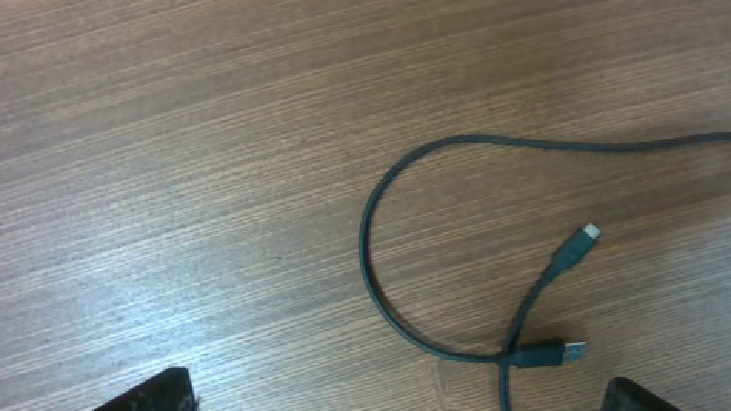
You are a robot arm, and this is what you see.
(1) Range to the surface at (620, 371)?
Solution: around 25.8 cm
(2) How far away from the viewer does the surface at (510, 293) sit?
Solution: around 27.2 cm
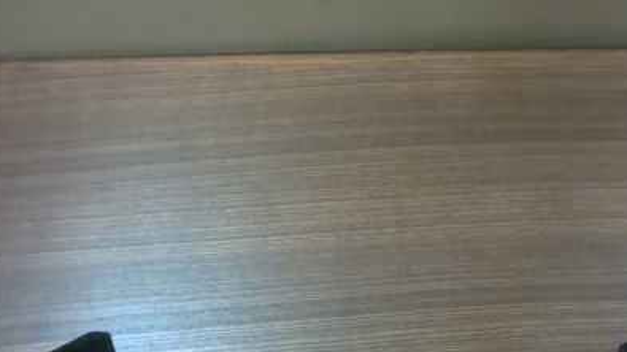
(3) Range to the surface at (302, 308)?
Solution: around 39.1 cm
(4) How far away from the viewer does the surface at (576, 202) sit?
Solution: around 39.7 cm
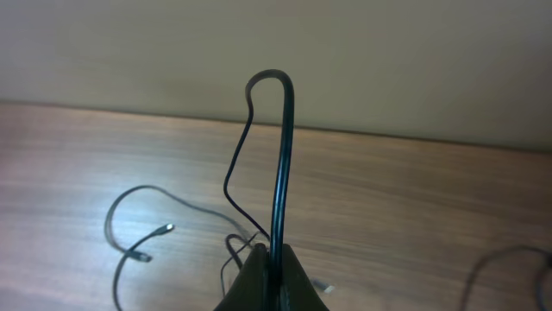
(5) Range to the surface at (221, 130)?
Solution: around 59.4 cm
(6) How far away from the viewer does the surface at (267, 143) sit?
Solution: around 57.2 cm
